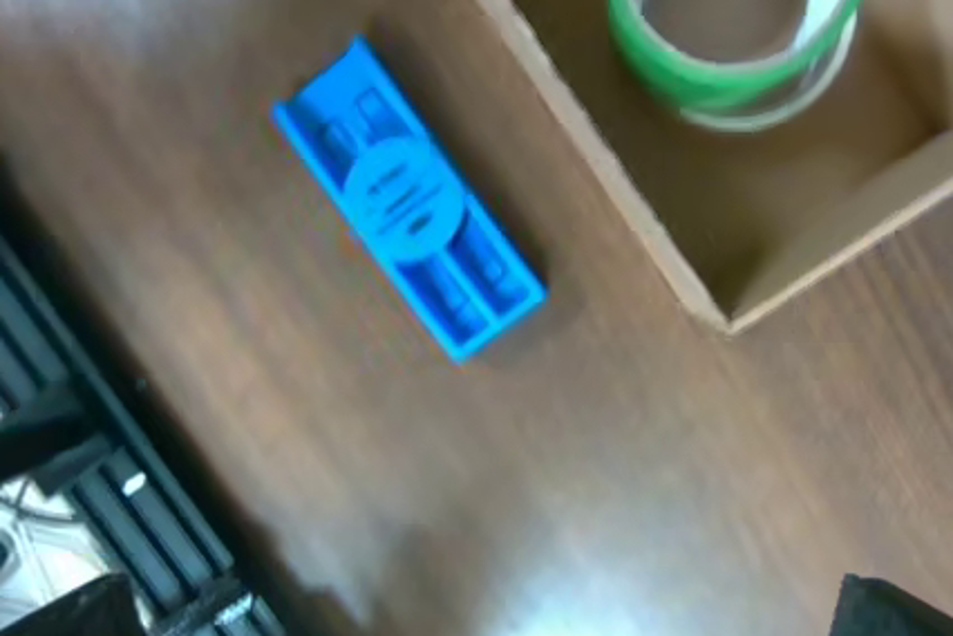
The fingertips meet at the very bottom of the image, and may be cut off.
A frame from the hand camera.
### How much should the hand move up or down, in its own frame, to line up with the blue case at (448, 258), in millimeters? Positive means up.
-29

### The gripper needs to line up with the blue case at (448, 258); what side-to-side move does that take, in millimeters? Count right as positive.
-22

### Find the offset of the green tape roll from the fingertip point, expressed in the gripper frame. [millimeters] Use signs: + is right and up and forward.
[84, 44, 237]

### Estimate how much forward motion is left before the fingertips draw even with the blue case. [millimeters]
240

